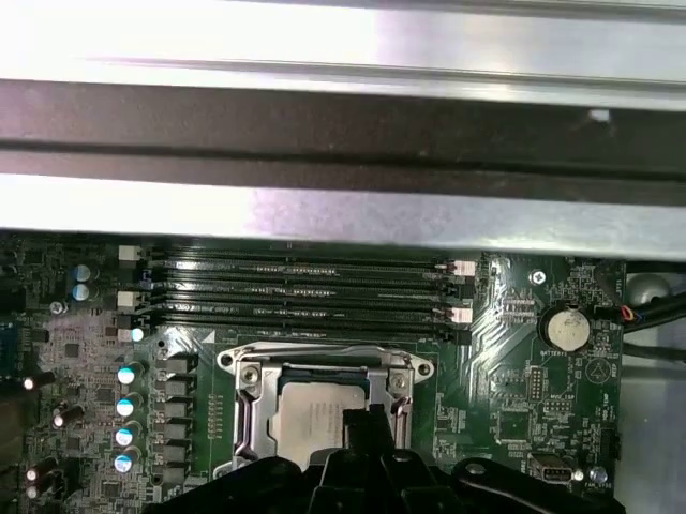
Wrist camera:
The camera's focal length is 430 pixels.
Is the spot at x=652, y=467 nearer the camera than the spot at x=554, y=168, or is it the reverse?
The spot at x=554, y=168.

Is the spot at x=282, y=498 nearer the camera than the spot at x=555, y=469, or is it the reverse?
The spot at x=282, y=498.

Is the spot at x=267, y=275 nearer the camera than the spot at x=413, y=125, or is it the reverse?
The spot at x=413, y=125.

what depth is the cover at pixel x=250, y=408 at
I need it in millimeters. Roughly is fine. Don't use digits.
One hundred ninety-eight millimetres.

